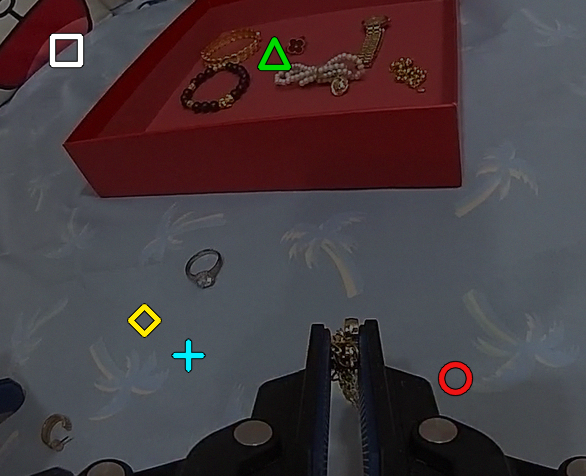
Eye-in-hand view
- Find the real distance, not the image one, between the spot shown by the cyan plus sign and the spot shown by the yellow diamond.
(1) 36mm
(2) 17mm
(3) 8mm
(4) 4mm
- 1
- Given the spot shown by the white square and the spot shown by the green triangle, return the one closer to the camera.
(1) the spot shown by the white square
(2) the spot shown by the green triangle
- 2
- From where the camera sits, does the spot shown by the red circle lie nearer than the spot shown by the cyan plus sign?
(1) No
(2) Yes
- 2
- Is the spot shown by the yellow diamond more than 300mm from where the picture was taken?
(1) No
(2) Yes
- 1
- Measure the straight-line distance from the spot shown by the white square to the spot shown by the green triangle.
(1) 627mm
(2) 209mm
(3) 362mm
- 3
